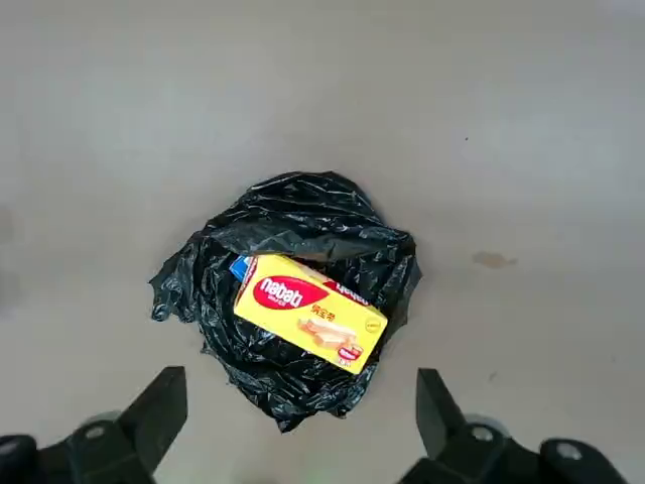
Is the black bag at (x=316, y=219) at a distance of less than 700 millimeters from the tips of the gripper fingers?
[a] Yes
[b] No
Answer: [a] Yes
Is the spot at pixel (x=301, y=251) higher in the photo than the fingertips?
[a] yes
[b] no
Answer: [a] yes
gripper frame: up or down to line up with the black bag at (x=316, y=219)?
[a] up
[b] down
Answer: [a] up
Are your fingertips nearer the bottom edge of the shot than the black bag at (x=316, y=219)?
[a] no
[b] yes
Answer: [b] yes
